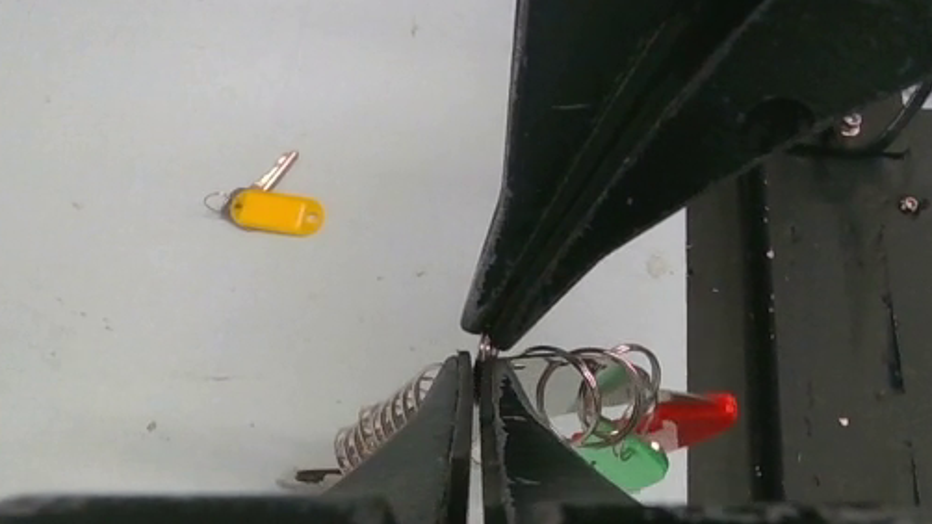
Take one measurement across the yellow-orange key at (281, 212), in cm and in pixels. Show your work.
Actual size: about 5.1 cm
Edge pixels: (226, 204), (323, 218)
Size in pixels = sqrt((323 - 226)^2 + (218 - 204)^2) = 98 px
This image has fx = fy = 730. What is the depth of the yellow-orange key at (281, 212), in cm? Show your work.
Depth = focal length * actual size / size in pixels = 730 * 5.1 / 98 = 38.0 cm
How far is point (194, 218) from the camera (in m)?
0.381
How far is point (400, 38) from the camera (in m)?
0.437
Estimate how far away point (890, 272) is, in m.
0.367
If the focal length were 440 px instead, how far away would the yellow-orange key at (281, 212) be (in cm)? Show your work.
Depth = focal length * actual size / size in pixels = 440 * 5.1 / 98 = 22.9 cm
